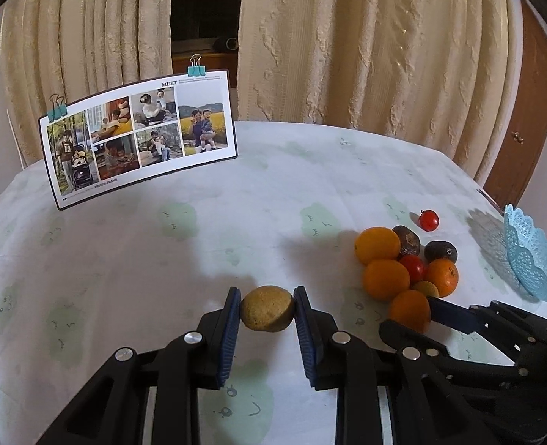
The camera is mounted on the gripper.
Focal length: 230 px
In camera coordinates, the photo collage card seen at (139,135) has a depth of 26.4 centimeters.
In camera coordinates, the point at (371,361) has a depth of 6.0 centimeters.
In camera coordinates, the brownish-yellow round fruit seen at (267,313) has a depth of 10.3 centimeters.
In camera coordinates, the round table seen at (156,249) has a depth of 20.1 centimeters.
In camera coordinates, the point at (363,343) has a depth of 6.9 centimeters.
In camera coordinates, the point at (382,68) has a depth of 55.9 centimeters.
